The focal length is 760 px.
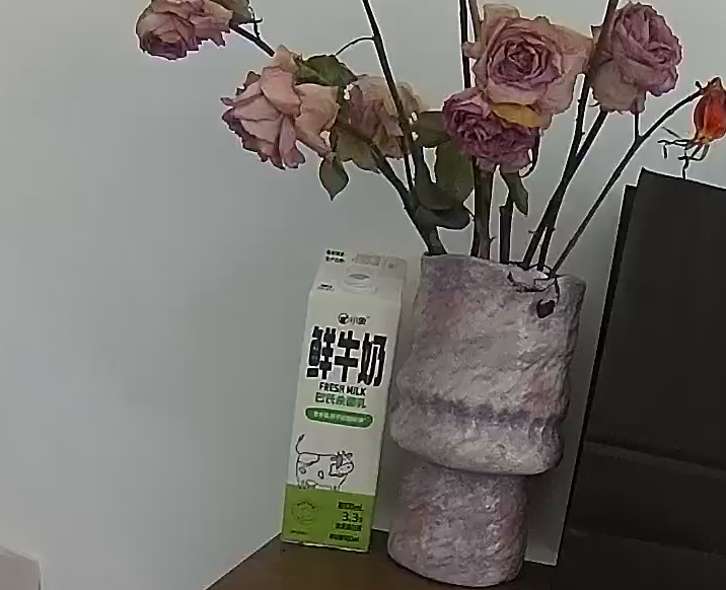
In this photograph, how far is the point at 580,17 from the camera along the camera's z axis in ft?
2.03

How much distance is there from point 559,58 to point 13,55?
682 millimetres

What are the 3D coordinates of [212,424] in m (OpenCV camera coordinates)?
(-0.148, 0.120, 0.723)

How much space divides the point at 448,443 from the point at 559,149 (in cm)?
24.4

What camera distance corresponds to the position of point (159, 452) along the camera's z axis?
0.74m

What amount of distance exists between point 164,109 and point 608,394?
0.52 metres

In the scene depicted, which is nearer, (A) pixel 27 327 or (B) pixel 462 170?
(B) pixel 462 170

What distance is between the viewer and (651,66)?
0.43 m

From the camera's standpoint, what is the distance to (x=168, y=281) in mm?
741

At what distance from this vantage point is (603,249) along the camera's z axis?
1.948ft

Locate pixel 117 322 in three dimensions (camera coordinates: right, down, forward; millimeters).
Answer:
(-256, 20, 761)

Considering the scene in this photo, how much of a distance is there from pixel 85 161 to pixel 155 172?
0.319 feet

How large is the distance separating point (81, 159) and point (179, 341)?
0.778ft

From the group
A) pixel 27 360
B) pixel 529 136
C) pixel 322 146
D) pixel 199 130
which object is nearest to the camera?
pixel 529 136

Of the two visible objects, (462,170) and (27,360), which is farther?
(27,360)

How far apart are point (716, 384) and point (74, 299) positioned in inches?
24.90

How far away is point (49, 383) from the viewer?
791 mm

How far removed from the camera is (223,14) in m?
0.52

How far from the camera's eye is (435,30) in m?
0.66

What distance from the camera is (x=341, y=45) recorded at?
27.03 inches

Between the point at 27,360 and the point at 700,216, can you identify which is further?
the point at 27,360

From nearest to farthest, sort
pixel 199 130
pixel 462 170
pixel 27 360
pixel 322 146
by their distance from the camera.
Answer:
1. pixel 322 146
2. pixel 462 170
3. pixel 199 130
4. pixel 27 360

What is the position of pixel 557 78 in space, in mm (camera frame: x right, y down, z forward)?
(112, -135, 439)
